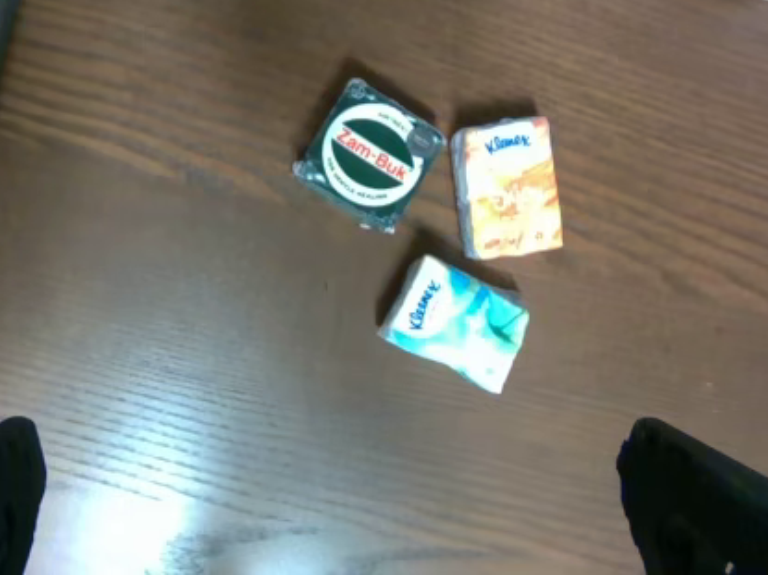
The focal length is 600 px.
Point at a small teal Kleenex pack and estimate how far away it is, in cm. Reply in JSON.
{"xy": [456, 322], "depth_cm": 32.2}
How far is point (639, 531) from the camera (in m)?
0.087
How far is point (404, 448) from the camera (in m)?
0.354
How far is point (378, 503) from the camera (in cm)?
35.2
